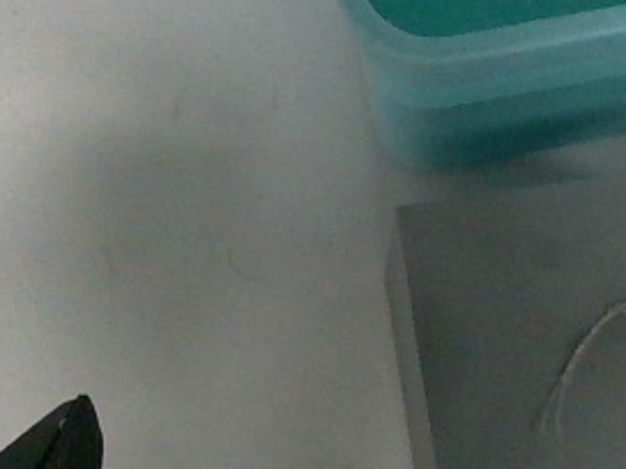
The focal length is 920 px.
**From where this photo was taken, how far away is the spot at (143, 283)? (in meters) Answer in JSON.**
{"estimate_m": 0.229}

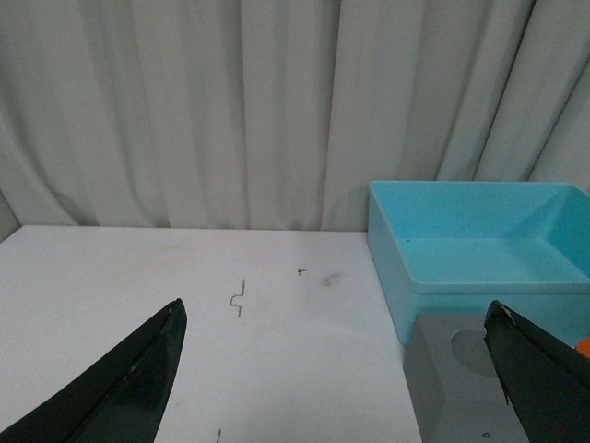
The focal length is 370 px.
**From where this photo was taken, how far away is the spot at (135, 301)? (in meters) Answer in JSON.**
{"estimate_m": 0.480}

